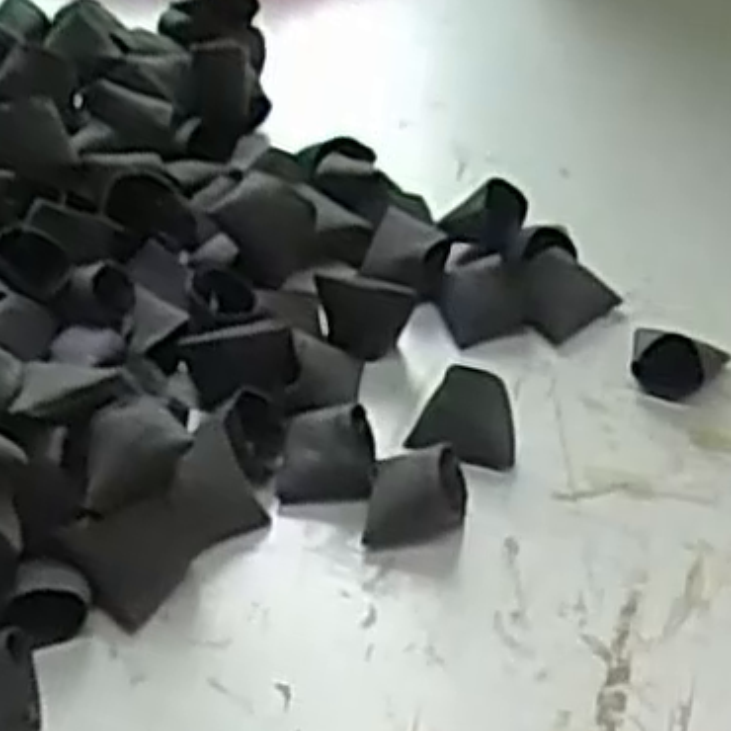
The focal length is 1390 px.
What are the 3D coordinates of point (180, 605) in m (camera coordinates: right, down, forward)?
(-0.066, 0.087, 0.516)

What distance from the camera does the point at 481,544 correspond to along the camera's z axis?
0.539 meters

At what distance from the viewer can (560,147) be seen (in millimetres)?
1002

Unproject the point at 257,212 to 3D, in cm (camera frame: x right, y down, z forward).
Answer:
(-4.7, -6.8, 62.6)

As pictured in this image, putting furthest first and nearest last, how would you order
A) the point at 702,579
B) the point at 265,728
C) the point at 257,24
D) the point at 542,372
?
the point at 257,24, the point at 542,372, the point at 702,579, the point at 265,728

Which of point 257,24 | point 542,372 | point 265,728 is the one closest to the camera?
point 265,728

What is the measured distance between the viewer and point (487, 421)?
0.565 meters

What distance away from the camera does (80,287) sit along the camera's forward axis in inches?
23.45

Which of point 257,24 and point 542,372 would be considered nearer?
point 542,372

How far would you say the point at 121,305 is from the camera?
24.13 inches

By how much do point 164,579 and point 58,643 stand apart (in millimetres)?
43

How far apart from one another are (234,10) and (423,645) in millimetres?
423

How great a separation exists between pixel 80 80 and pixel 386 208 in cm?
18.6

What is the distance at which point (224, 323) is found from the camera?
23.11 inches

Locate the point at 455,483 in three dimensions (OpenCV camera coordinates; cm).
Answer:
(3.5, 4.6, 54.3)

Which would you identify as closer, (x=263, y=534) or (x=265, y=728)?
(x=265, y=728)

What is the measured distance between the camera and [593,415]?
590mm

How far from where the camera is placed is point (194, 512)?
1.751 feet

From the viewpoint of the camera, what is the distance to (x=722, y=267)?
1069mm

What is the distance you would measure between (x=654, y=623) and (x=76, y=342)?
25.8 centimetres

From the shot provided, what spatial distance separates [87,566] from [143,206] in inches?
7.84

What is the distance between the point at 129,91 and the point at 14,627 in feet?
1.040
